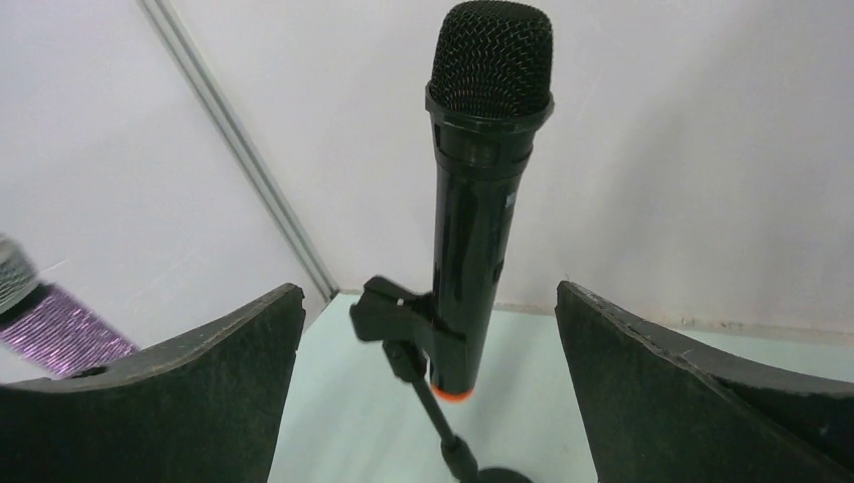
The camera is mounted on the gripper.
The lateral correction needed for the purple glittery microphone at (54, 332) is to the left.
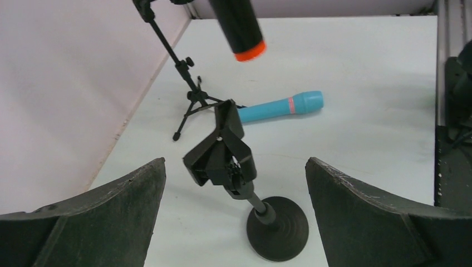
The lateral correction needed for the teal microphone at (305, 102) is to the right.
